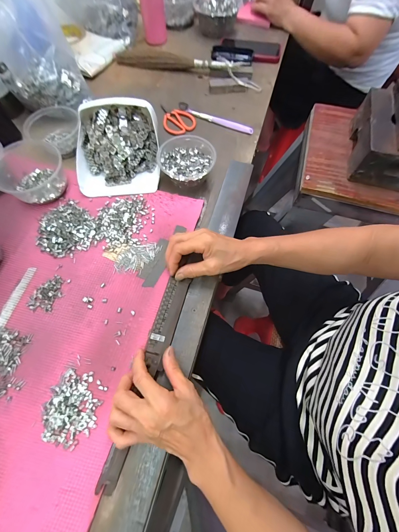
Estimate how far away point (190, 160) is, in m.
0.41
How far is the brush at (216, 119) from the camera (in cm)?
52.5
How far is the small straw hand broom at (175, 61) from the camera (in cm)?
58.8
